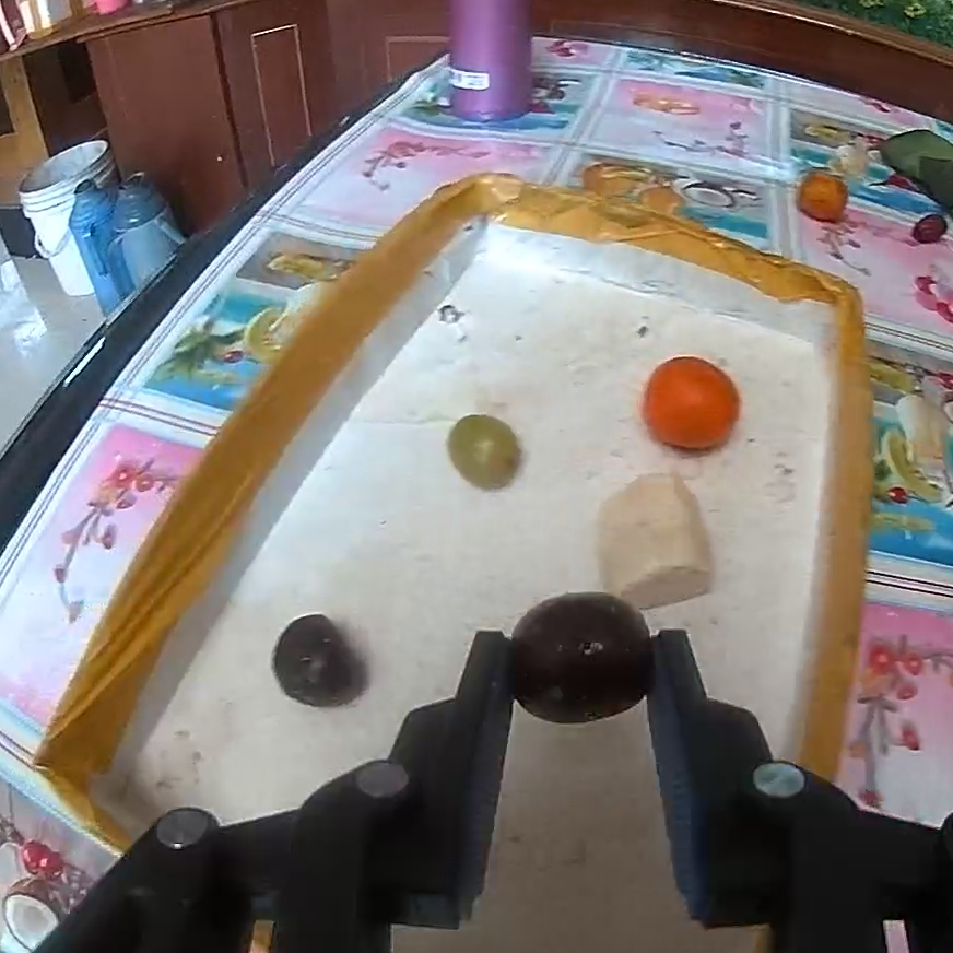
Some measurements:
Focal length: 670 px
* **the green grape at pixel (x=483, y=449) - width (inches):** 1.1
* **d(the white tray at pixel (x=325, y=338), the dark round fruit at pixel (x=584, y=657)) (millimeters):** 163
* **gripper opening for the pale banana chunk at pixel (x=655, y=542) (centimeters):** 3.5
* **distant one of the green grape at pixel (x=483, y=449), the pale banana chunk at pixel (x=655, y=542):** green grape
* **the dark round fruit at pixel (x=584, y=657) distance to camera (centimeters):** 10.9
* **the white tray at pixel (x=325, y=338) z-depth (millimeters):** 220
